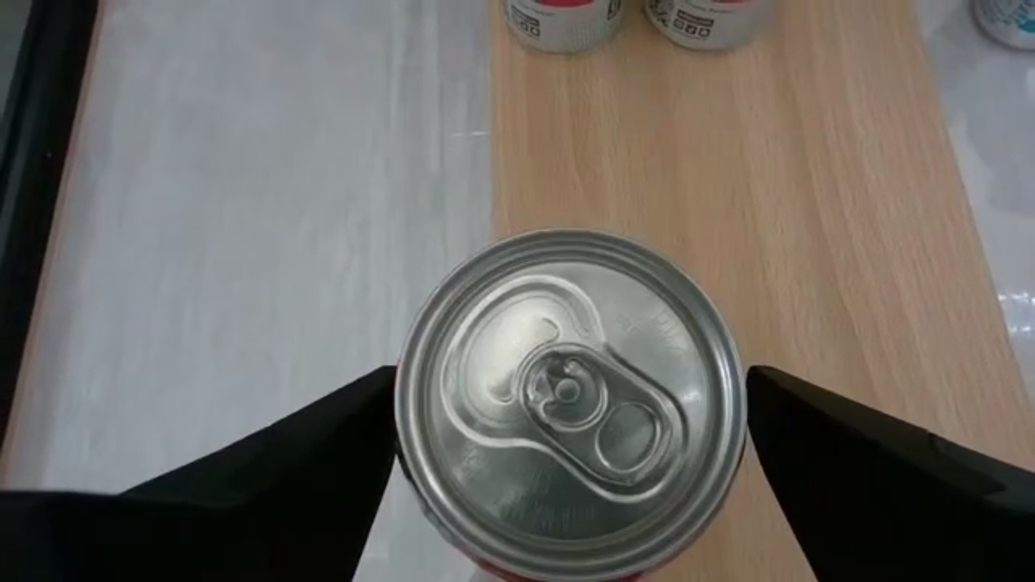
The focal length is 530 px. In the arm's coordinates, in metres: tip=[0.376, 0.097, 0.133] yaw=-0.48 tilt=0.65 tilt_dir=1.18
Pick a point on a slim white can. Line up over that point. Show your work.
Slim white can: pixel (558, 25)
Where the gripper would land: (570, 387)
Error right in the picture ≈ 0.001 m
Error up in the picture ≈ 0.159 m
Picture right, in the arm's axes = (cos(yaw), sin(yaw)) = (cos(-0.48), sin(-0.48)) = (0.887, -0.462)
Picture up, in the arm's axes = (-sin(yaw), cos(yaw)) = (0.462, 0.887)
Move = error right × picture right + error up × picture up = 0.001 × (0.887, -0.462) + 0.159 × (0.462, 0.887) = (0.074, 0.141) m
Goal = tip + move = (0.376, 0.097) + (0.074, 0.141) = (0.450, 0.238) m
Length of the move = √(0.074² + 0.141²) = 0.159 m
Lined up before the move (within 0.02 m)? 0.159 ≥ 0.02, so no
